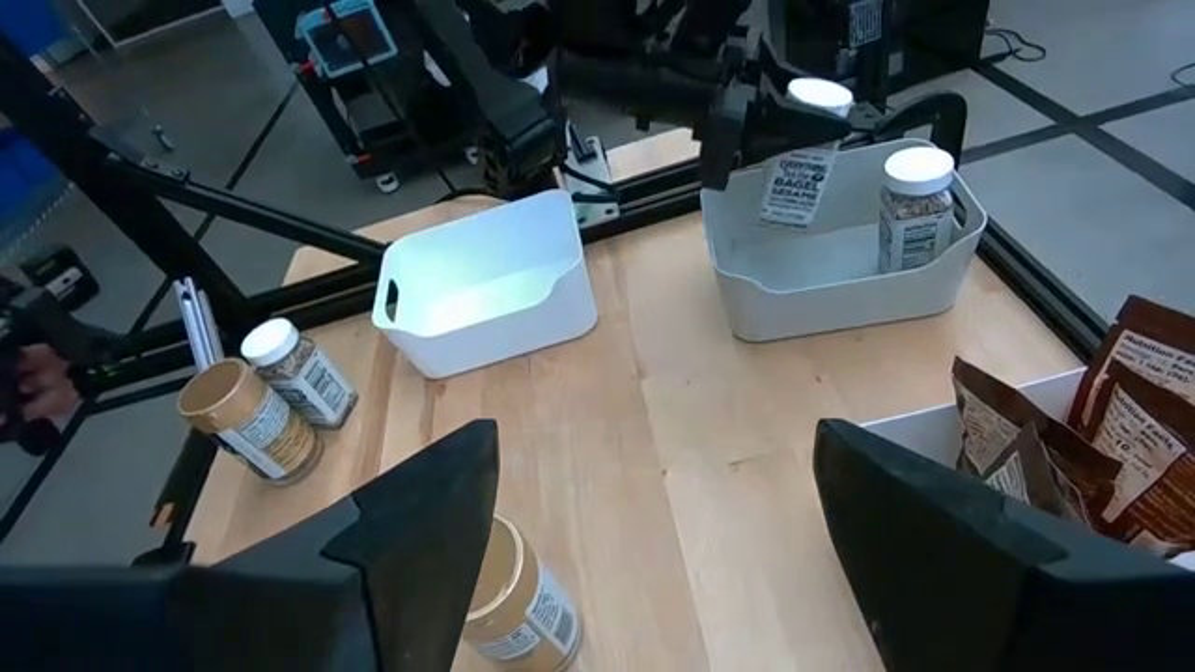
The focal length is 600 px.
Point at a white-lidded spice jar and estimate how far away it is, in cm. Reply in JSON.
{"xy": [281, 351], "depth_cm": 50.1}
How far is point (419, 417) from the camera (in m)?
0.546
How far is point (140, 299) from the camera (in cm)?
264.3
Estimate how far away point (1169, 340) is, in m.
0.286
